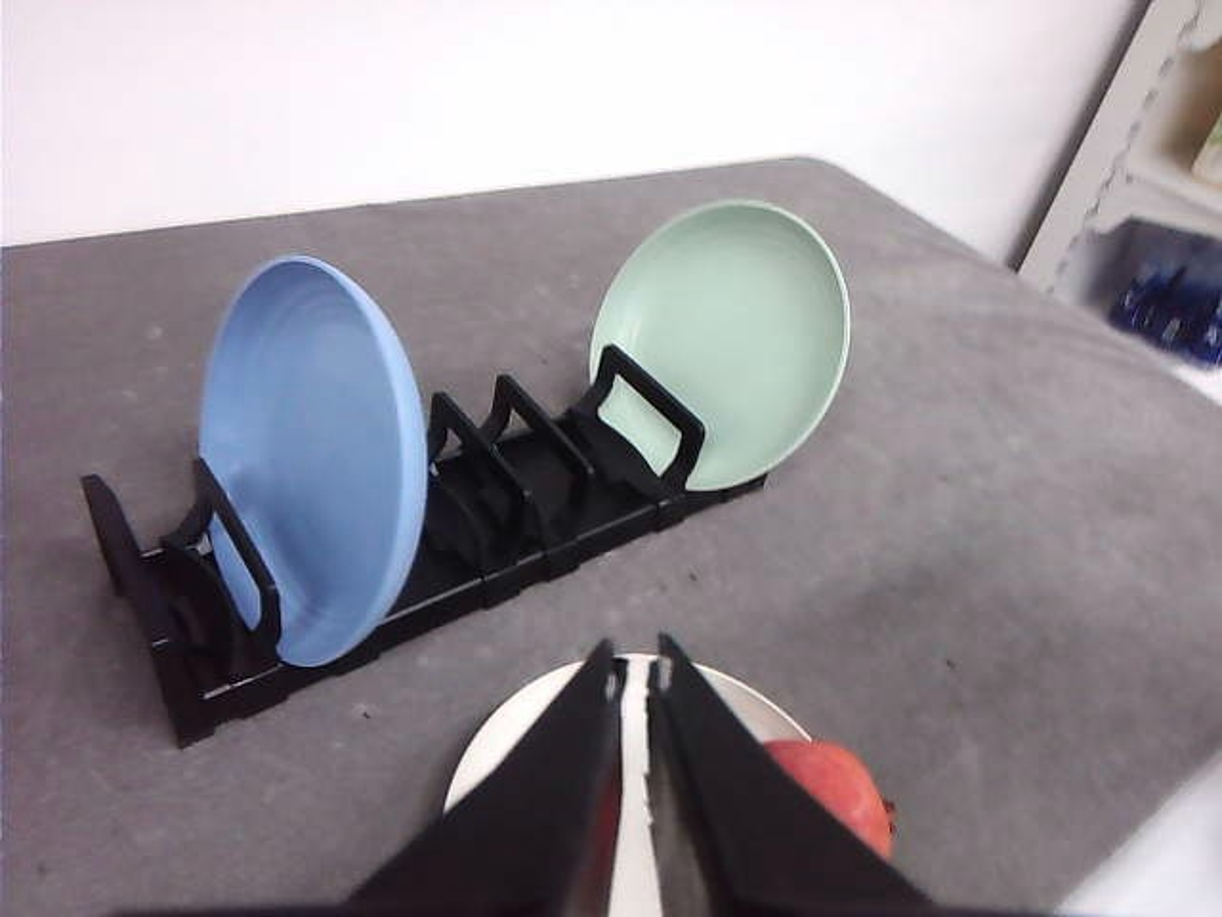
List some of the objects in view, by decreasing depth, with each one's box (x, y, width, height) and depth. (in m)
dark blue object: [1109, 267, 113, 100], 1.631 m
light green plate: [590, 201, 260, 290], 0.612 m
black dish rack: [82, 346, 682, 401], 0.487 m
blue plate: [200, 256, 228, 411], 0.462 m
red pomegranate: [764, 739, 130, 121], 0.350 m

